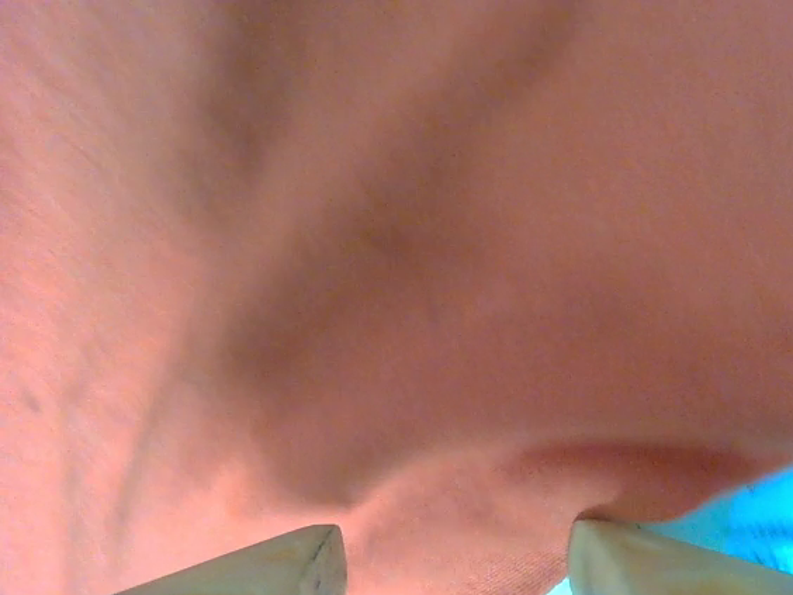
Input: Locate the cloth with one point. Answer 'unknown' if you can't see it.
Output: (422, 211)
